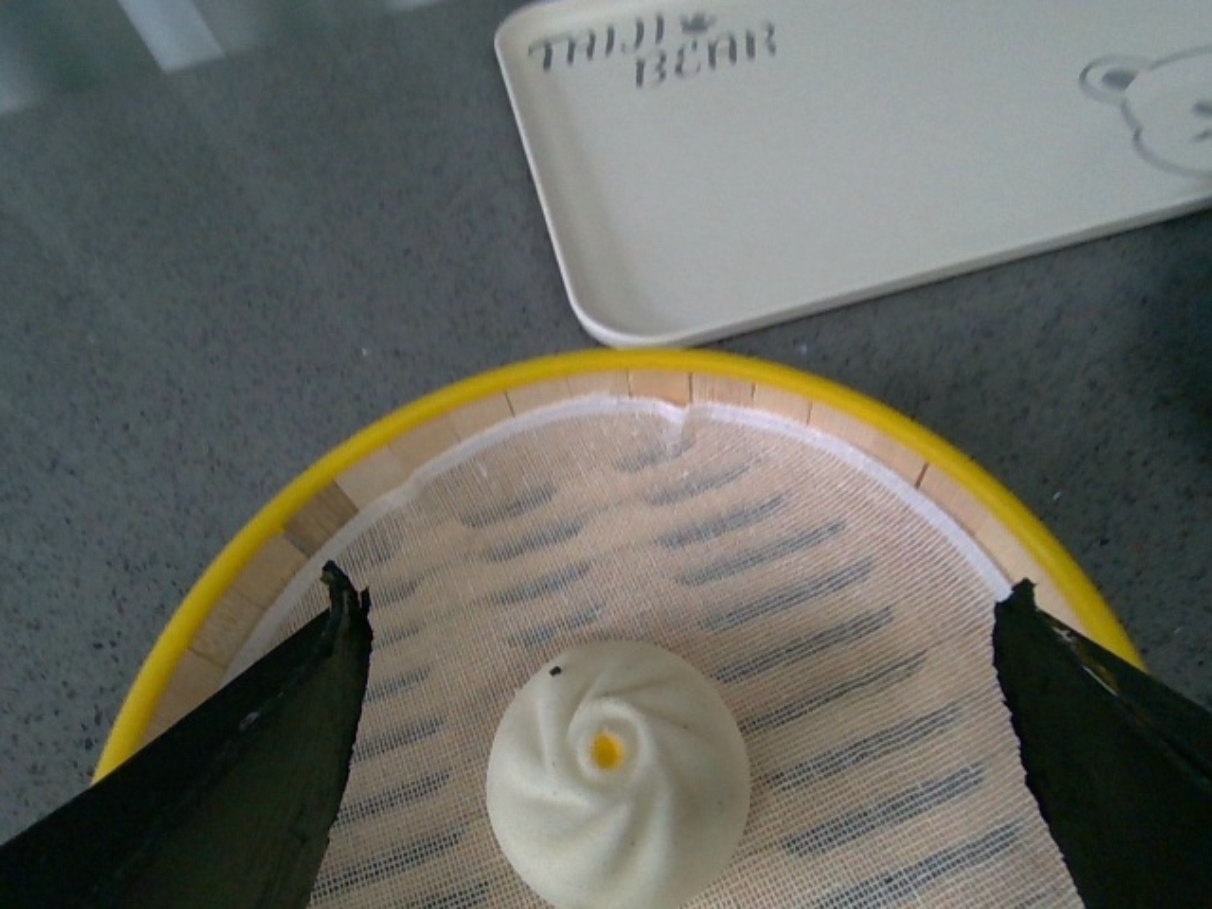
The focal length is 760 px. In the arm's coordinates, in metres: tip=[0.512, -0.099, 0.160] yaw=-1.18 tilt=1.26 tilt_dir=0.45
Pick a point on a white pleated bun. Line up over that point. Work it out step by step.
White pleated bun: pixel (610, 769)
Going straight down, the gripper lands at: (700, 787)
Error right in the image ~ -0.016 m
Error up in the image ~ 0.002 m
Image right, in the arm's axes = (cos(yaw), sin(yaw)) = (cos(-1.18), sin(-1.18)) = (0.381, -0.925)
Image up, in the arm's axes = (-sin(yaw), cos(yaw)) = (0.925, 0.381)
Move = error right * image right + error up * image up = -0.016 * (0.381, -0.925) + 0.002 * (0.925, 0.381) = (-0.004, 0.016) m
Target = tip + move = (0.512, -0.099) + (-0.004, 0.016) = (0.508, -0.083) m
Length of the move = sqrt((-0.004)**2 + 0.016**2) = 0.016 m
Lined up before the move (within 0.02 m)? 0.016 < 0.02, so yes
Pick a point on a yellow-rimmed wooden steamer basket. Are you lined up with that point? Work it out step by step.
Yellow-rimmed wooden steamer basket: pixel (286, 550)
Going straight down, the gripper lands at: (700, 787)
Error right in the image ~ -0.102 m
Error up in the image ~ 0.063 m
Image right, in the arm's axes = (cos(yaw), sin(yaw)) = (cos(-1.18), sin(-1.18)) = (0.381, -0.925)
Image up, in the arm's axes = (-sin(yaw), cos(yaw)) = (0.925, 0.381)
Move = error right * image right + error up * image up = -0.102 * (0.381, -0.925) + 0.063 * (0.925, 0.381) = (0.019, 0.118) m
Target = tip + move = (0.512, -0.099) + (0.019, 0.118) = (0.531, 0.019) m
Length of the move = sqrt(0.019**2 + 0.118**2) = 0.120 m
Lined up (within 0.02 m)? 0.120 >= 0.02, so no
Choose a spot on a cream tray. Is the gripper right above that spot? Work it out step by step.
Cream tray: pixel (891, 171)
Going straight down, the gripper lands at: (700, 787)
Error right in the image ~ 0.104 m
Error up in the image ~ 0.269 m
Image right, in the arm's axes = (cos(yaw), sin(yaw)) = (cos(-1.18), sin(-1.18)) = (0.381, -0.925)
Image up, in the arm's axes = (-sin(yaw), cos(yaw)) = (0.925, 0.381)
Move = error right * image right + error up * image up = 0.104 * (0.381, -0.925) + 0.269 * (0.925, 0.381) = (0.288, 0.006) m
Target = tip + move = (0.512, -0.099) + (0.288, 0.006) = (0.800, -0.093) m
Length of the move = sqrt(0.288**2 + 0.006**2) = 0.288 m
Lined up (within 0.02 m)? 0.288 >= 0.02, so no
